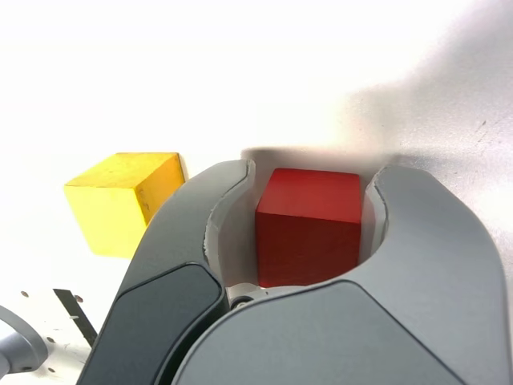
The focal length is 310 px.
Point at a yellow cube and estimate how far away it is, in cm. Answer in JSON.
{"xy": [124, 201], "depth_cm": 13.5}
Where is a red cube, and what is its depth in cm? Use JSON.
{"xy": [309, 225], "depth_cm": 11.3}
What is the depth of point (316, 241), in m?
0.115
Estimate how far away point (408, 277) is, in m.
0.062
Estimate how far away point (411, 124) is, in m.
0.128
